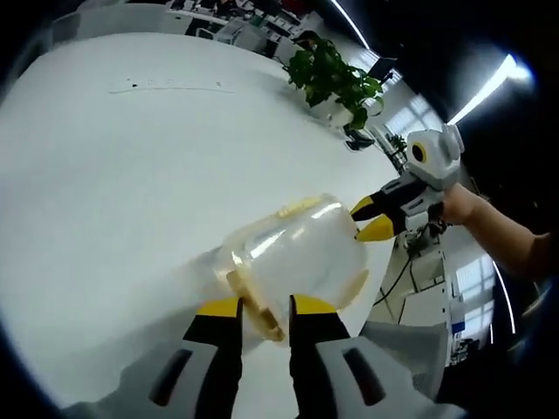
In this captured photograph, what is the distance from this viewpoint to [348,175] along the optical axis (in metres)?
0.50

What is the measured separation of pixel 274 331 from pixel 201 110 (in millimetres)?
350

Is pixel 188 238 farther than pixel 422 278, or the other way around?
pixel 422 278

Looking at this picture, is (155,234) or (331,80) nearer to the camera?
(155,234)

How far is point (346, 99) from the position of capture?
50.7 cm

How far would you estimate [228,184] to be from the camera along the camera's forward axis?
0.796 ft

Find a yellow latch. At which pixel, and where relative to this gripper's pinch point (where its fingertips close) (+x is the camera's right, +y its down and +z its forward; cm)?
[256, 305], offset (-1.0, 1.1, -1.6)

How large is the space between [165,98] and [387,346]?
1.963ft

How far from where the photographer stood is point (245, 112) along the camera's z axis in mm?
361

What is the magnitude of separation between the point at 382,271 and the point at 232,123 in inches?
18.29

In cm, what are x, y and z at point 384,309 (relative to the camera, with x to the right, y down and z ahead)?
(125.0, 112.8, 161.6)

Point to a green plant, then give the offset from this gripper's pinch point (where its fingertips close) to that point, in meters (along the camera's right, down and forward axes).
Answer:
(329, 77), offset (0.174, -0.470, 0.327)

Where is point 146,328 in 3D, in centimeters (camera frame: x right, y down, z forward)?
(-11.6, 10.6, 10.9)

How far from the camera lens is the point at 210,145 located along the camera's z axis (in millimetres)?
258

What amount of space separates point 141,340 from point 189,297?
0.07m

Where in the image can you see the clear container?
(298, 253)

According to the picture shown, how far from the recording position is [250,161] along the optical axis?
291 millimetres

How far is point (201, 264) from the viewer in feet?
0.57

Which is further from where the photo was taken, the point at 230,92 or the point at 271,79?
the point at 271,79

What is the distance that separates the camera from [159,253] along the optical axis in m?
0.15
